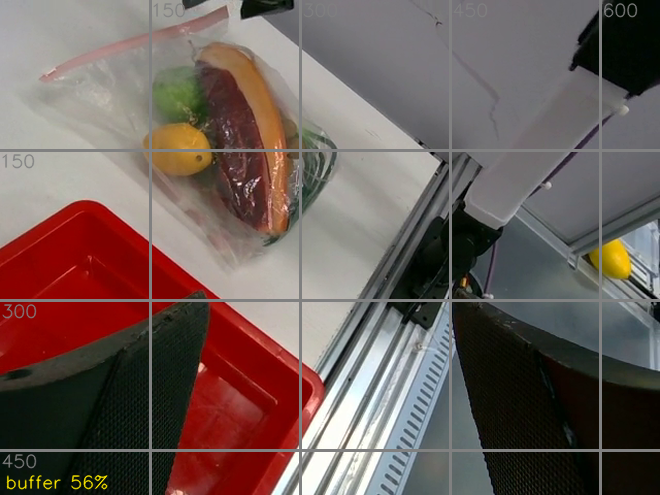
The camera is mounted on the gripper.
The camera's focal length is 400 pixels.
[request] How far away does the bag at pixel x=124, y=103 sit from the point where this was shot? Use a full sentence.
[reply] In camera coordinates, the bag at pixel x=124, y=103 has a depth of 52.5 centimetres.
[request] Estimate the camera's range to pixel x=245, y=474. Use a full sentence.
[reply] Measured from the camera, pixel x=245, y=474 is 34.2 centimetres away.
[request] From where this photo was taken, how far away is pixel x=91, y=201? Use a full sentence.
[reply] The distance from the camera to pixel x=91, y=201 comes out to 36.9 centimetres.
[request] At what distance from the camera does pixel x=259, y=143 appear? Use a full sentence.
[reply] From the lens, pixel x=259, y=143 is about 46.3 centimetres away.
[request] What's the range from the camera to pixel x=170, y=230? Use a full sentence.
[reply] In this image, the depth of pixel x=170, y=230 is roughly 46.7 centimetres.
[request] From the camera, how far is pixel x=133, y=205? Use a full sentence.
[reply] Pixel x=133, y=205 appears at a camera distance of 46.3 centimetres.
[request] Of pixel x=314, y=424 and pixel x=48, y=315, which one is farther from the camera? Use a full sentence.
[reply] Between pixel x=48, y=315 and pixel x=314, y=424, the more distant from the lens is pixel x=314, y=424.
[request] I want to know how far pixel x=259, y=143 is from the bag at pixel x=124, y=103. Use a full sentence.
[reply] The straight-line distance between pixel x=259, y=143 and the bag at pixel x=124, y=103 is 20.9 centimetres.
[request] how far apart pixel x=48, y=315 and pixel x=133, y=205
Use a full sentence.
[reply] The vector from pixel x=48, y=315 to pixel x=133, y=205 has a length of 14.9 centimetres.
